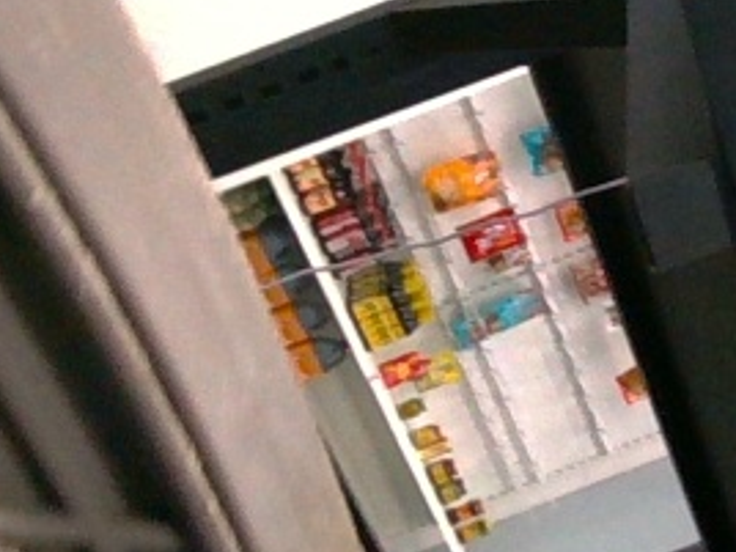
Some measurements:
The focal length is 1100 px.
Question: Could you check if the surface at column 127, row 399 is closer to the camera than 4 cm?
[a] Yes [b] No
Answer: b

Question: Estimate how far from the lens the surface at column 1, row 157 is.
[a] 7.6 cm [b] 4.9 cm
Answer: a

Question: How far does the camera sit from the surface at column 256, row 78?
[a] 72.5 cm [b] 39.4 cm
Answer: a

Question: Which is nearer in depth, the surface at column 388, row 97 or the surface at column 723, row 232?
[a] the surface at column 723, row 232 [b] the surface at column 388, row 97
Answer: a

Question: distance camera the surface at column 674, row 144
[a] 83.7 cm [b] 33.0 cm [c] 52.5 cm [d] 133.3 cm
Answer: b

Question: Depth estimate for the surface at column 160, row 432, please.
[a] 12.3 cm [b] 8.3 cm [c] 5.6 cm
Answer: b

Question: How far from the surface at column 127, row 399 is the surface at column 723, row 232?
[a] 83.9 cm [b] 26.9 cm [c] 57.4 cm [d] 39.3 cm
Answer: b

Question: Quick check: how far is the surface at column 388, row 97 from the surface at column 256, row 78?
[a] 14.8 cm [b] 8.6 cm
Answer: b

